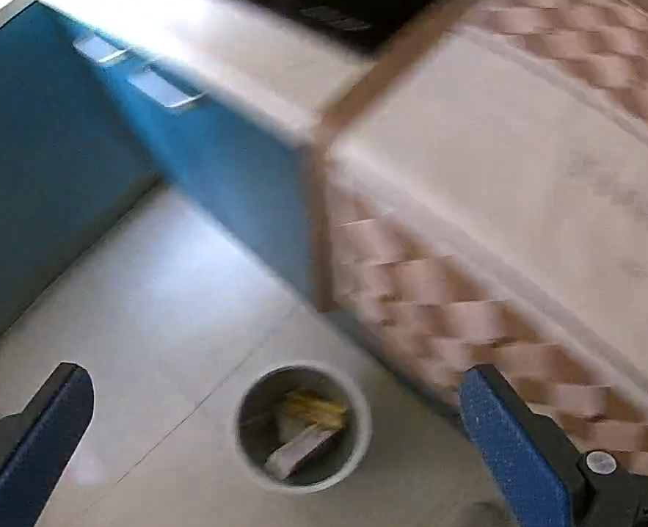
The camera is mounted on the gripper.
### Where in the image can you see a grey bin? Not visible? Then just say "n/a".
(304,428)

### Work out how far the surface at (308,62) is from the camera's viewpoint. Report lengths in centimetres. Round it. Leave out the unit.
39

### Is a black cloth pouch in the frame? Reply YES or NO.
NO

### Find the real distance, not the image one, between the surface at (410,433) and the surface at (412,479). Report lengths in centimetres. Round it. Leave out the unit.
11

